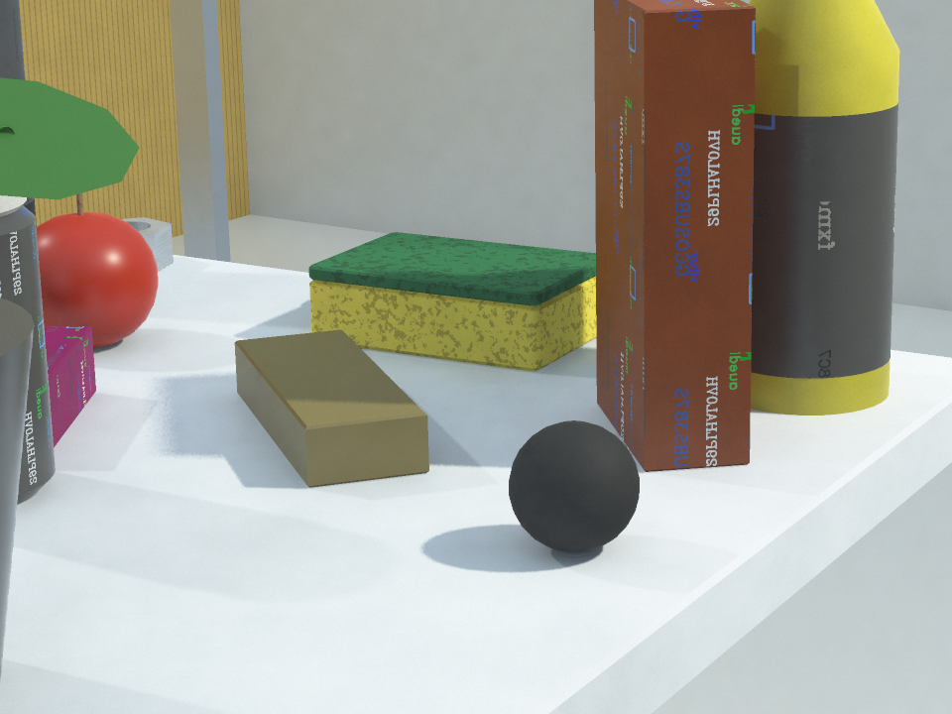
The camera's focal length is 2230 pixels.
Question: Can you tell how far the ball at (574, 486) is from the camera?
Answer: 706 millimeters

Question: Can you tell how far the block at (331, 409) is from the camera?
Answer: 808 millimeters

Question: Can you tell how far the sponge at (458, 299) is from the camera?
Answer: 937 millimeters

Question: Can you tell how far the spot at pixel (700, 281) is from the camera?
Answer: 787 millimeters

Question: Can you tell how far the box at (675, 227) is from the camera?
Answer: 780 millimeters

